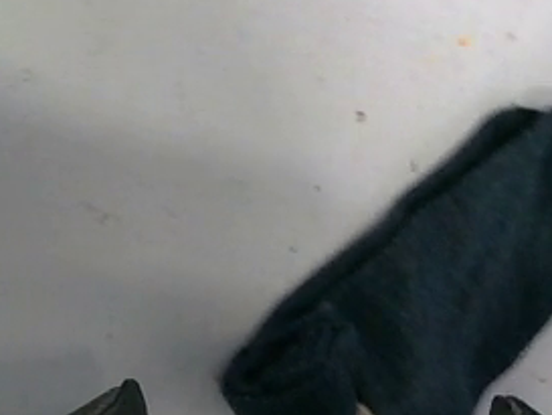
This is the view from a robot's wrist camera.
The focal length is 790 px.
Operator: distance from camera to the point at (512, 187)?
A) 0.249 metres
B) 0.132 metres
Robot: A
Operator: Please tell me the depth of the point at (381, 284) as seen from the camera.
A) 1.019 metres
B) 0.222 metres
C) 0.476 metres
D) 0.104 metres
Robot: B
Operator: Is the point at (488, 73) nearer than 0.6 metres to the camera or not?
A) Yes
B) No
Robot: A
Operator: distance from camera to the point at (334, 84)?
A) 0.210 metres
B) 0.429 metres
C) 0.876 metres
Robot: A
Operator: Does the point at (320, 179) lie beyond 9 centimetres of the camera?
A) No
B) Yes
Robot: B
